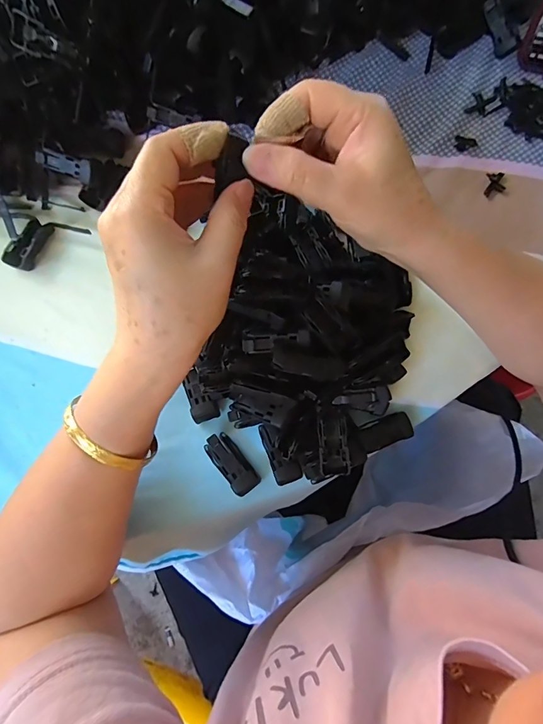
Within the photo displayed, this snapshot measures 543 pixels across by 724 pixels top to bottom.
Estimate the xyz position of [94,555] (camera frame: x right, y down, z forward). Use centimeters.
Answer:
(-10.7, 11.8, 24.6)

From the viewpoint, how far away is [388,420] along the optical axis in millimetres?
303

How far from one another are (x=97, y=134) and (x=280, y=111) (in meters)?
0.227

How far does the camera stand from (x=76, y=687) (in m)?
0.197

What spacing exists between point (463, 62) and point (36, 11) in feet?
1.201

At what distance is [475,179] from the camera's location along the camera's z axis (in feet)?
1.143

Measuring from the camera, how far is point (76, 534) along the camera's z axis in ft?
0.781

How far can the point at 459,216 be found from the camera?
34.7 cm

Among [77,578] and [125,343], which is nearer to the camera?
[125,343]

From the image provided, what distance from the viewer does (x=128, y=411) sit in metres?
0.210

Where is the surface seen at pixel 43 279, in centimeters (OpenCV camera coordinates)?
(-19.1, -6.9, 33.9)

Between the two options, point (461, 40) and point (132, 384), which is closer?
point (132, 384)

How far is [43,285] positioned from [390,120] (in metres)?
0.290

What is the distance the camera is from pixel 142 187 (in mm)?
181

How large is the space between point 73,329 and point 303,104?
24.1 cm

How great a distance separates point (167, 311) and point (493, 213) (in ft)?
1.006

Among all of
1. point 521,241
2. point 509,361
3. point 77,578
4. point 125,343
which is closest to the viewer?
point 125,343

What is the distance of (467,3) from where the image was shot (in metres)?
0.371

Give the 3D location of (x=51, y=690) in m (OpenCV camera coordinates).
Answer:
(-0.105, 0.157, 0.194)

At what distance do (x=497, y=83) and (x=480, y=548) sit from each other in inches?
16.65

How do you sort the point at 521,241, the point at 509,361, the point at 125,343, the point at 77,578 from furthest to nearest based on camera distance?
the point at 521,241 → the point at 509,361 → the point at 77,578 → the point at 125,343

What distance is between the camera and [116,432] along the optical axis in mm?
215

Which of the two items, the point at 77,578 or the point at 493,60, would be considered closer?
the point at 77,578
